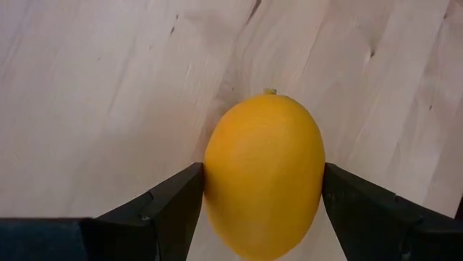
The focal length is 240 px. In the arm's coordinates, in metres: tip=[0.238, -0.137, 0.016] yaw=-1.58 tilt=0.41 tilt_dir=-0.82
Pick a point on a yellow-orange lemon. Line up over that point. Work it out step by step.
Yellow-orange lemon: at (264, 174)
Where the gripper would land: (255, 173)
Error right in the picture ≈ -0.004 m
Error up in the picture ≈ 0.004 m
Picture right, in the arm's axes = (cos(yaw), sin(yaw)) = (cos(-1.58), sin(-1.58)) = (-0.009, -1.000)
Picture up, in the arm's axes = (-sin(yaw), cos(yaw)) = (1.000, -0.009)
Move = error right × picture right + error up × picture up = -0.004 × (-0.009, -1.000) + 0.004 × (1.000, -0.009) = (0.004, 0.004) m
Target = tip + move = (0.238, -0.137) + (0.004, 0.004) = (0.242, -0.133) m
Distance to move = √(0.004² + 0.004²) = 0.006 m
Lined up already (within 0.02 m)? 0.006 < 0.02, so yes
